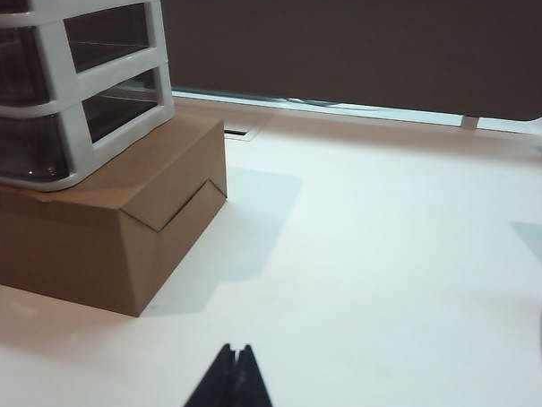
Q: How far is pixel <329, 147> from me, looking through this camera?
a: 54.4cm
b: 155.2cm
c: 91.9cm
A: a
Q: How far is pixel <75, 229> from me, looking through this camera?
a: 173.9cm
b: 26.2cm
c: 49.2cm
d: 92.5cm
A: b
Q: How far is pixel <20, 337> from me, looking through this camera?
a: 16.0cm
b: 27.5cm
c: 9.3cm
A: b
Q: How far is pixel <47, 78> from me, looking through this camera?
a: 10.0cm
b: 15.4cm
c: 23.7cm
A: c
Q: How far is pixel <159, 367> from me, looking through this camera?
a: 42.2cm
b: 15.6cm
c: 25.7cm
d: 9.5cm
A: c
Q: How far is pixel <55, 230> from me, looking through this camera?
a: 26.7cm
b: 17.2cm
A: a
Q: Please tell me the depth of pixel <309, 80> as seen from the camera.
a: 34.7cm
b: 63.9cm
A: b
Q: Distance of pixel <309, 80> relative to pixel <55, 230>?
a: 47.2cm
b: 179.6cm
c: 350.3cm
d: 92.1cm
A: a
